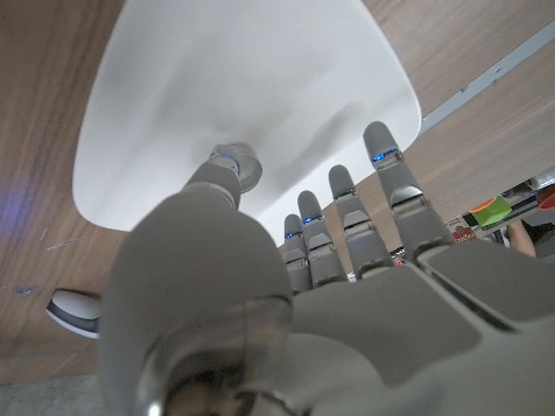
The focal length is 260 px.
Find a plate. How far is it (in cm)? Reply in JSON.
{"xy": [177, 90], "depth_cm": 14.4}
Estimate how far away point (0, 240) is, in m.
0.221
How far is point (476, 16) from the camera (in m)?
0.165
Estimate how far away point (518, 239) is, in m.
1.230
